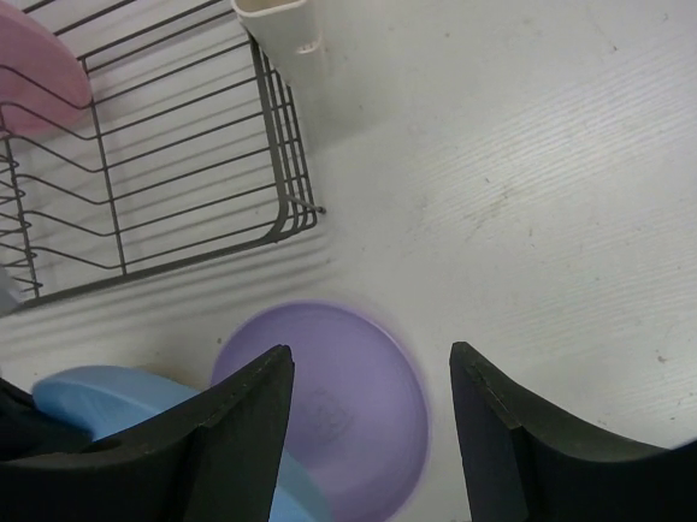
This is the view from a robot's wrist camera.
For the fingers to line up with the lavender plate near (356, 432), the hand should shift 2 centimeters to the left.
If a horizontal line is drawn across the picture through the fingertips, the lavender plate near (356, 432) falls below it.
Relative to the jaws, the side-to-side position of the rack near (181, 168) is 18 centimeters to the left.
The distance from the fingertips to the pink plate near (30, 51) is 39 centimeters.
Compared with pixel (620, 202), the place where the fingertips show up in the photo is lower.
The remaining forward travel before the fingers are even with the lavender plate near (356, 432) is 8 centimeters.
